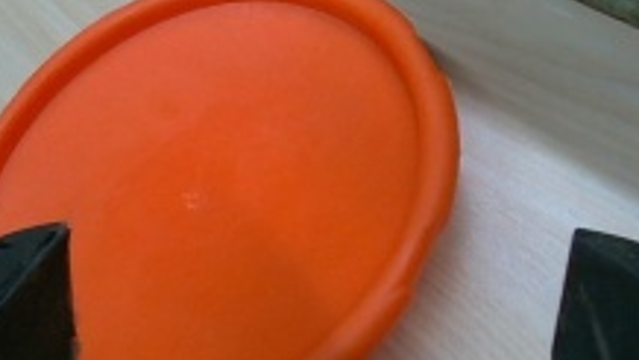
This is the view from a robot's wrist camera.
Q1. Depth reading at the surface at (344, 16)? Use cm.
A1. 18.3 cm.

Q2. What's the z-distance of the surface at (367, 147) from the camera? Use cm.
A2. 17.0 cm.

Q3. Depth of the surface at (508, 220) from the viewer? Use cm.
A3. 16.2 cm.

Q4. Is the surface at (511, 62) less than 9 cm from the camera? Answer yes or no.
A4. No.

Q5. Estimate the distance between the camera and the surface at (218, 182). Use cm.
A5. 18.1 cm.

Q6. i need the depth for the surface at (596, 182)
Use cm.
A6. 16.1 cm.

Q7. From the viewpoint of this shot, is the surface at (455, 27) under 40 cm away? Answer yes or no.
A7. Yes.

